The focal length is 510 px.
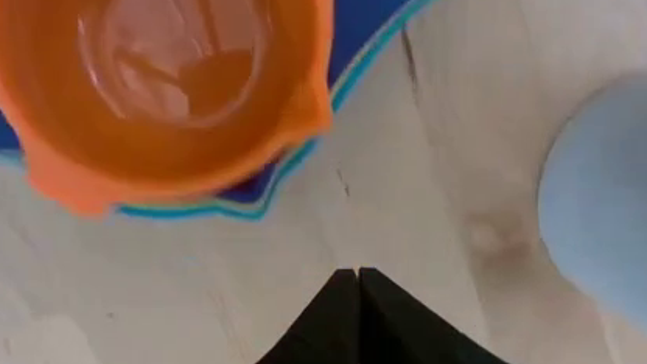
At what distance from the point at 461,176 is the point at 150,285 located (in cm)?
12.4

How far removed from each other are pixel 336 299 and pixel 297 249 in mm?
103

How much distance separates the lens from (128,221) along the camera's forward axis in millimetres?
177

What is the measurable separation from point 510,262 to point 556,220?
0.024m

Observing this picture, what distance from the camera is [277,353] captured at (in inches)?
2.63

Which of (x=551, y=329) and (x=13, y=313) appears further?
(x=551, y=329)

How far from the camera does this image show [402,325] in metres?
0.077

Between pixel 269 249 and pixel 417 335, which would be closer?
pixel 417 335

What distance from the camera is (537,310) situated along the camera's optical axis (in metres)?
0.209

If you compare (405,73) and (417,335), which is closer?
(417,335)

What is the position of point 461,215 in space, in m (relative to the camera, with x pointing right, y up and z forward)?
(0.053, -0.013, 0.198)

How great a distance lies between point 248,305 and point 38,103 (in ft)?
0.342

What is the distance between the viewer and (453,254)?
0.199m

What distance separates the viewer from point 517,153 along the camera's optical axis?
0.650 feet

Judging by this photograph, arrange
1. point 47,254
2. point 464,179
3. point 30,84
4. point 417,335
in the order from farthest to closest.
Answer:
point 464,179, point 47,254, point 30,84, point 417,335

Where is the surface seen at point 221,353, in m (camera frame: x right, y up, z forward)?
(-0.039, -0.066, 0.189)

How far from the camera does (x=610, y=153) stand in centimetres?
16.8

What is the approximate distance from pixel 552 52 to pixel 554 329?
11.2 centimetres

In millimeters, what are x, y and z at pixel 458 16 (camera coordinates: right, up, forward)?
(49, 60, 187)

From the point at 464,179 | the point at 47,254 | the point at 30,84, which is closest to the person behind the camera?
the point at 30,84

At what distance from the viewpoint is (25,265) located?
173mm

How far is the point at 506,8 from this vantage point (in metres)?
0.190

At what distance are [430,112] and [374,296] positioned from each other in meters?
0.115
